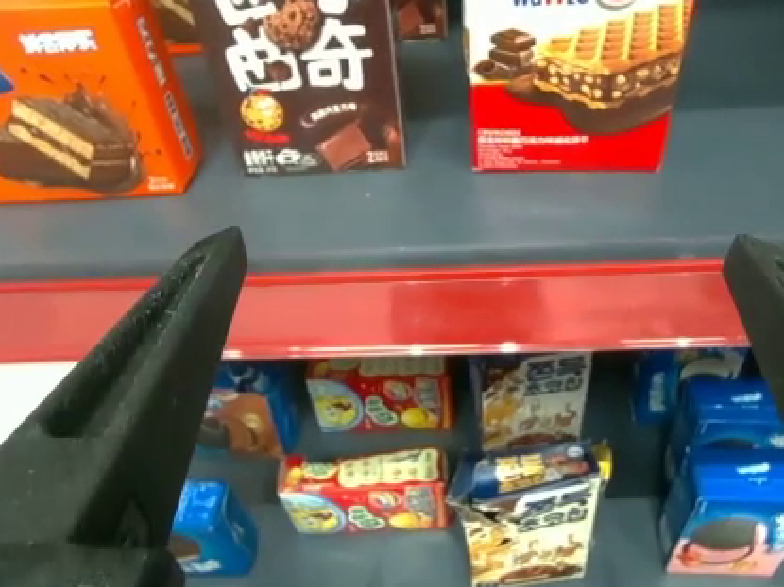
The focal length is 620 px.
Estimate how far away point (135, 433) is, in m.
0.080
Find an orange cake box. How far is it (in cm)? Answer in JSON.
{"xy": [12, 91], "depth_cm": 27.4}
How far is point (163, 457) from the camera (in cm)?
8.8
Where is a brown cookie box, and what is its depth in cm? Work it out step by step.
Position in the image: (297, 51)
Edges: (210, 60), (394, 44)
Size in the image = sqrt((394 - 210)^2 + (60 - 44)^2) = 185 px
Real size: about 8.6 cm
Distance = focal length * real size / size in the image = 620 * 8.6 / 185 = 28.8 cm
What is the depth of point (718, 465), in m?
0.477
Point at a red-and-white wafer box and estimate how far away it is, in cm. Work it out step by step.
Position in the image: (579, 51)
Edges: (465, 55), (682, 55)
Size in the image = 682 - 465 = 217 px
Real size: about 9.6 cm
Distance = focal length * real size / size in the image = 620 * 9.6 / 217 = 27.4 cm
